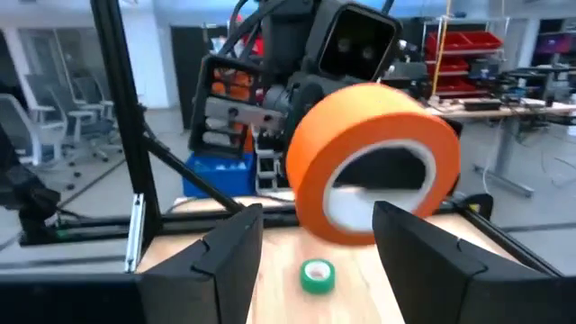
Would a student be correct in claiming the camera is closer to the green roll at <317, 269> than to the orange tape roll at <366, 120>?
No
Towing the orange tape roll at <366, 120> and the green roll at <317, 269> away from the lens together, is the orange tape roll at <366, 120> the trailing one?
Yes
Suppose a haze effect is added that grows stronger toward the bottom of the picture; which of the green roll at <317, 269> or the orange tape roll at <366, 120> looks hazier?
The green roll
